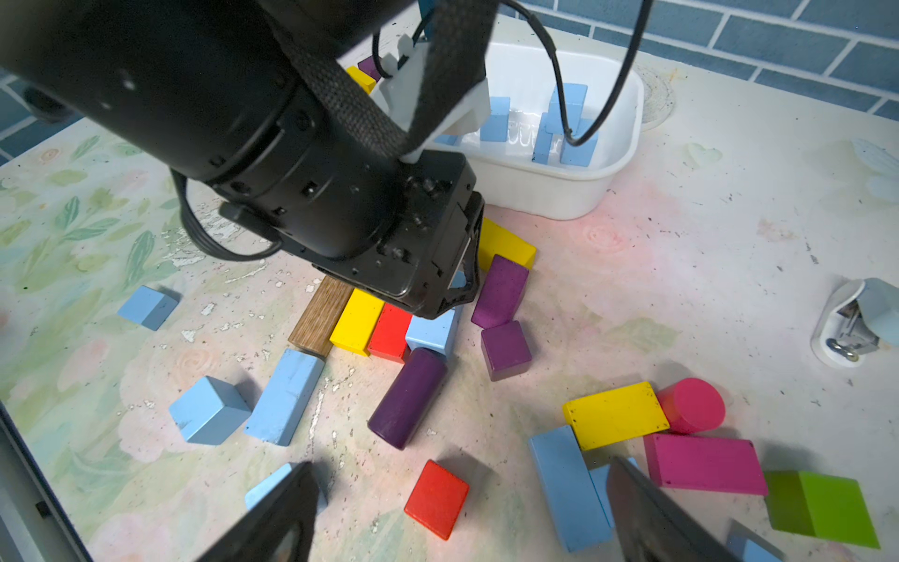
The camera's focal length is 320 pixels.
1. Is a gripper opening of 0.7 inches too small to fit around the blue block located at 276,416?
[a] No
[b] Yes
[b]
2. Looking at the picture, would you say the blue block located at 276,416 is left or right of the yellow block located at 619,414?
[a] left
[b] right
[a]
